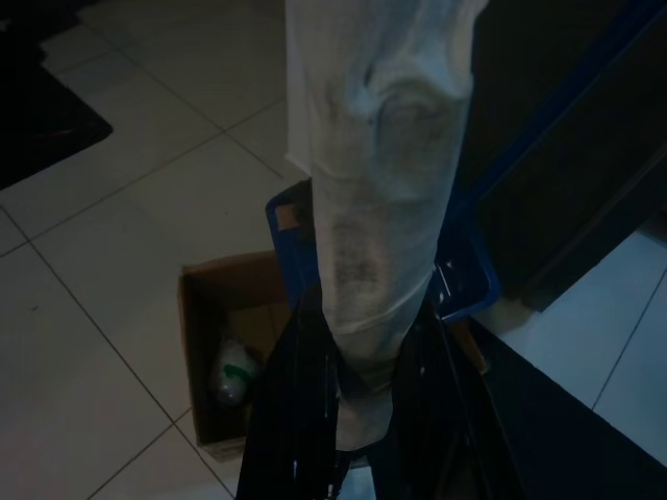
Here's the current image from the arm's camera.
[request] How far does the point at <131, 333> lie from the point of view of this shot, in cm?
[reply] 77
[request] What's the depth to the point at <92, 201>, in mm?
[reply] 899
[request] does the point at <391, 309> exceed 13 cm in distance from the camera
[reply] No
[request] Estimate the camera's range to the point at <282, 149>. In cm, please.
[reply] 103
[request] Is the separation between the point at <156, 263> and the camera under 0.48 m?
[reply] No
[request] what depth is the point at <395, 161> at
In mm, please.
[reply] 59
